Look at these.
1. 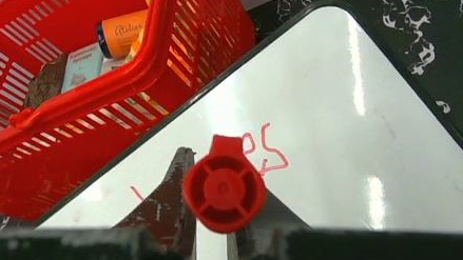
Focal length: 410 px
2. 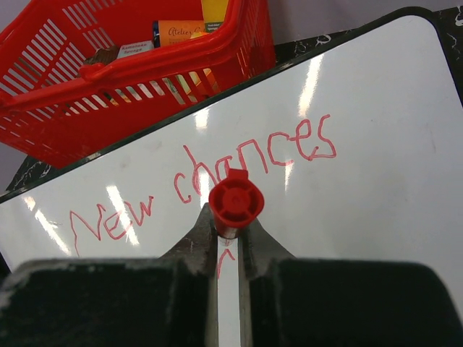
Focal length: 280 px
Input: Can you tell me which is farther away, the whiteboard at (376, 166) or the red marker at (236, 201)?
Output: whiteboard
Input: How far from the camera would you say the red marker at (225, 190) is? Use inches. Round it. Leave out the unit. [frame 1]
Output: 3
